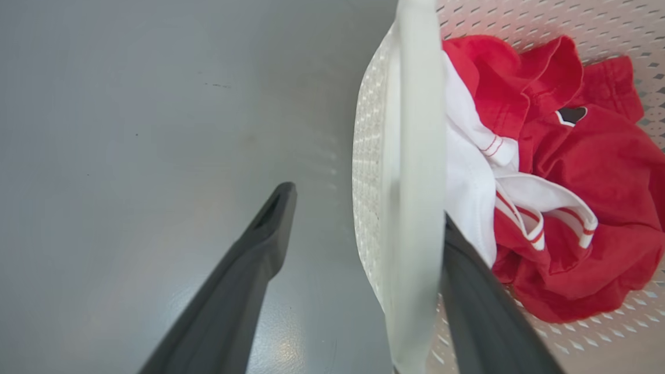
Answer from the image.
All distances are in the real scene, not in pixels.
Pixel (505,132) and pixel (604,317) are 14.5 cm apart.
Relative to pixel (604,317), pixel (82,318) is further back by 4.2 cm.
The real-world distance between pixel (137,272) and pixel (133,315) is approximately 3.5 cm.
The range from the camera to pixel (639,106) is 19.2 cm.
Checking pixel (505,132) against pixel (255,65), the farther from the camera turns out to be pixel (255,65).
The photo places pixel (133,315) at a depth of 22.9 cm.
